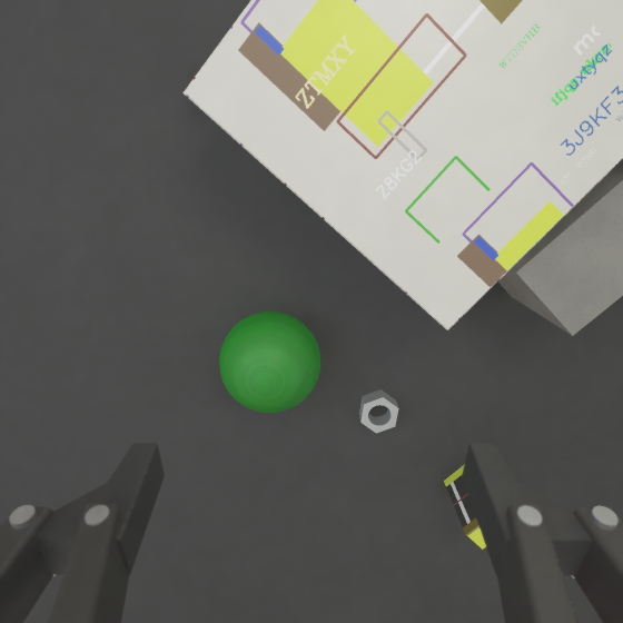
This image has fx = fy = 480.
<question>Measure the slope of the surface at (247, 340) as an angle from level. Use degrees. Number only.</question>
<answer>50</answer>
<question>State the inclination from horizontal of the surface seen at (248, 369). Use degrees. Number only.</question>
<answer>22</answer>
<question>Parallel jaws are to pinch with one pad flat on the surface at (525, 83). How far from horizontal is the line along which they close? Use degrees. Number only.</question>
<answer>90</answer>
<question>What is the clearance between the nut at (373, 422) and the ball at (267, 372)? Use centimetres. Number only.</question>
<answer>4.6</answer>
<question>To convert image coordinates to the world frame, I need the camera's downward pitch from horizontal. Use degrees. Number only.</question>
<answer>74</answer>
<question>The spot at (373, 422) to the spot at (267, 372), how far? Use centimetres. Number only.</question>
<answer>11.1</answer>
